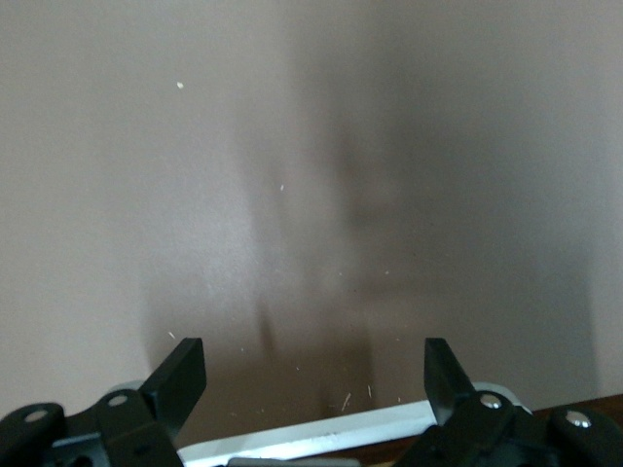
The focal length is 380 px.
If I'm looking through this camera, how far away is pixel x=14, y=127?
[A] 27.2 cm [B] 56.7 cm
[A]
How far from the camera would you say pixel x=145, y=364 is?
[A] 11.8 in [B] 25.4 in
[A]
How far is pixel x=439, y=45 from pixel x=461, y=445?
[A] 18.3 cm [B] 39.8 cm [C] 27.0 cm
[C]
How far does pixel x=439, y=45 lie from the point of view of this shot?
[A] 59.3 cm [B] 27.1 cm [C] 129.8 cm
[B]
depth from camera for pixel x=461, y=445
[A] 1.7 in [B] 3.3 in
[B]
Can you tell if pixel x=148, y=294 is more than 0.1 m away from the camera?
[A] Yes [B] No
[A]
